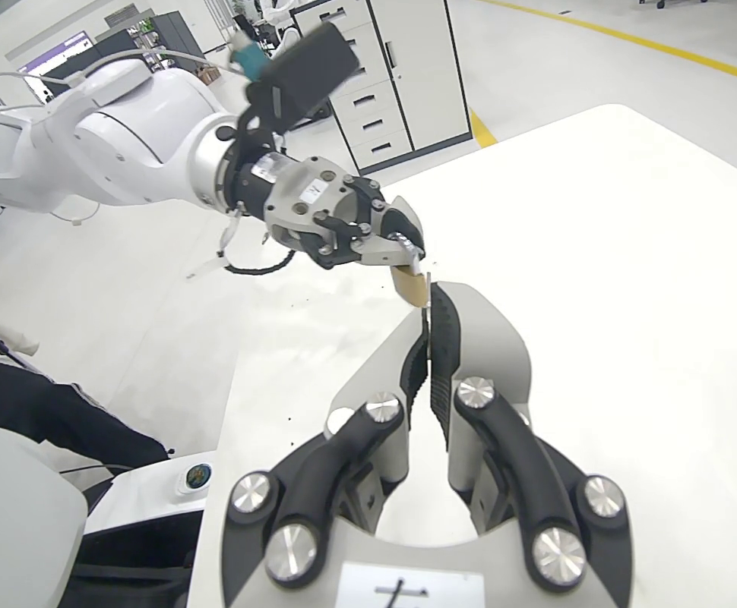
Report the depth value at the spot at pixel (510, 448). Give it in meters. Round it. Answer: 0.07 m
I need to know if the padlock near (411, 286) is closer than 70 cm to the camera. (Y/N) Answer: Y
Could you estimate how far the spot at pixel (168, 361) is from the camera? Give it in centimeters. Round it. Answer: 172 cm
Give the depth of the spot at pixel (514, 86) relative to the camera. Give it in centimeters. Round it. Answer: 250 cm
